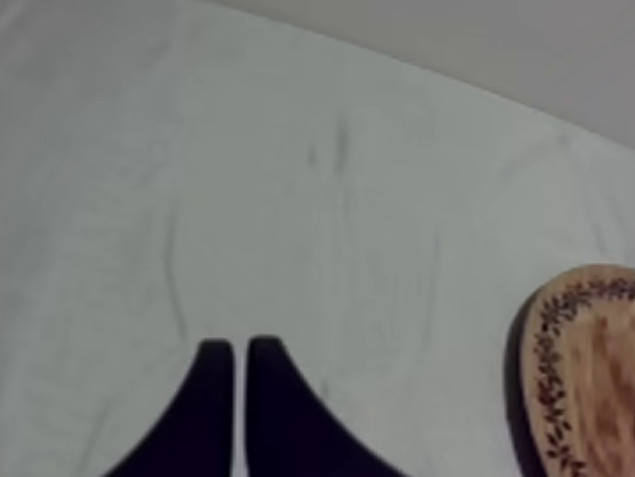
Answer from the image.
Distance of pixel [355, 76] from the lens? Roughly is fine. 24 in
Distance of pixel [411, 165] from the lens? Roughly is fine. 21 in
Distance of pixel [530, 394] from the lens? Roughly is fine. 15 in
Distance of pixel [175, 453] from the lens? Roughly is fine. 3 in
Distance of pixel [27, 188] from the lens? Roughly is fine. 15 in
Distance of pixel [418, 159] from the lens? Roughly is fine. 21 in
